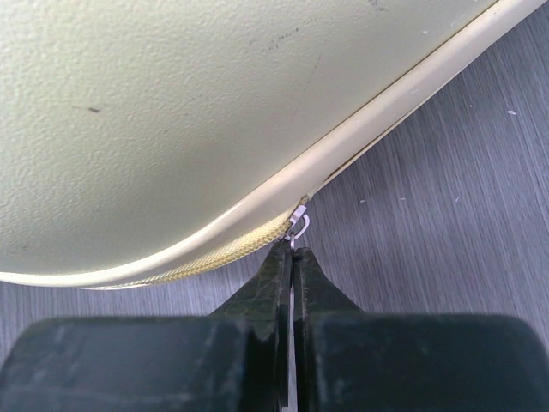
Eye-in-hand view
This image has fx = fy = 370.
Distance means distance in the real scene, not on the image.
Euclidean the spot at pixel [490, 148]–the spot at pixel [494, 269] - 8.2 centimetres
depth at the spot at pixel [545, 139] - 24.2 centimetres
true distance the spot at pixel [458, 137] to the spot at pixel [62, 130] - 24.6 centimetres
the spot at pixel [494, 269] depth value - 22.8 centimetres
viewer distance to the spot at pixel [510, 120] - 24.7 centimetres
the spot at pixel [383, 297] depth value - 23.2 centimetres
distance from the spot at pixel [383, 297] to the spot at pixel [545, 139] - 15.8 centimetres
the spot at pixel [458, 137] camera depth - 24.8 centimetres
